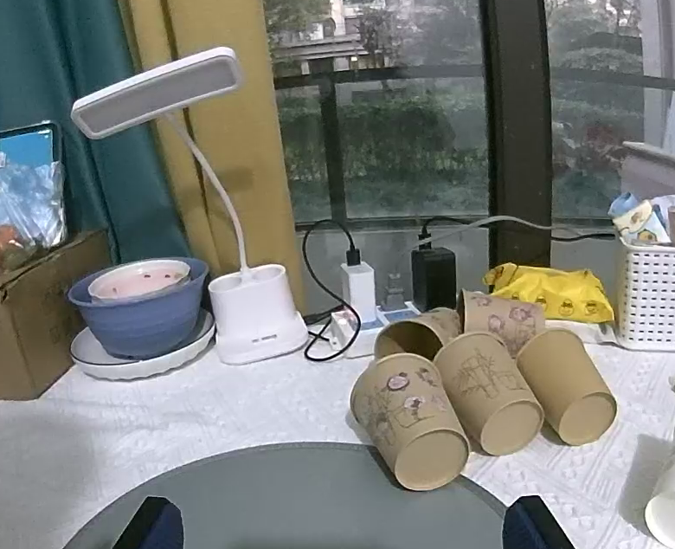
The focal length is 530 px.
Measure how far the spot at pixel (306, 229) and the spot at pixel (475, 69) are from each other.
A) 85 mm
B) 313 mm
C) 163 mm
=> B
Is the spot at pixel (254, 226) further away from the camera than the spot at pixel (106, 468)?
A) No
B) Yes
=> B
Please determine how far apart the spot at pixel (52, 124) and the spot at pixel (254, 226) are.
A) 328 mm
B) 169 mm
=> A
As seen in the photo, which lies farther from the camera: the spot at pixel (28, 525) or the spot at pixel (52, 124)?
A) the spot at pixel (28, 525)
B) the spot at pixel (52, 124)
=> B
Report the depth value at the spot at pixel (639, 172).
A) 645 mm
B) 1041 mm
C) 399 mm
D) 1680 mm
=> A
The spot at pixel (306, 229): less than 1000 mm from camera?
A) No
B) Yes
=> B
